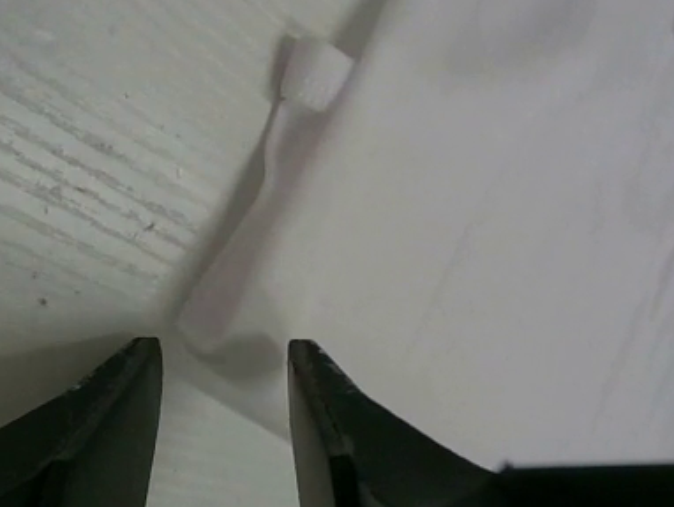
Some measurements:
1. Which is the more distant of point (27, 129) and point (523, 401)? Tell me briefly.
Point (523, 401), I'd say.
2. Camera-to-point (207, 68) range? No need to be exact. Tell me briefly.
150 mm from the camera.
3. I'd like to know which is nearer the camera: point (110, 417) or point (304, 366). Tell me briefly.
Point (110, 417) sits closer.
4. Which is nearer in depth, point (516, 306) or point (244, 87)? Tell me briefly.
Point (244, 87) is closer to the camera.
5. Could you work out the distance between point (516, 306) and point (207, 68)? No need to be exact. Tell me briefly.
Around 152 mm.
6. Estimate, in the real 3D scene, the distance from point (244, 87) to point (523, 401). No need to be exact. Tell me briefly.
They're about 171 mm apart.
7. How far does point (110, 417) sit from point (304, 366)? No need to be exact. Tell me briefly.
Just about 37 mm.
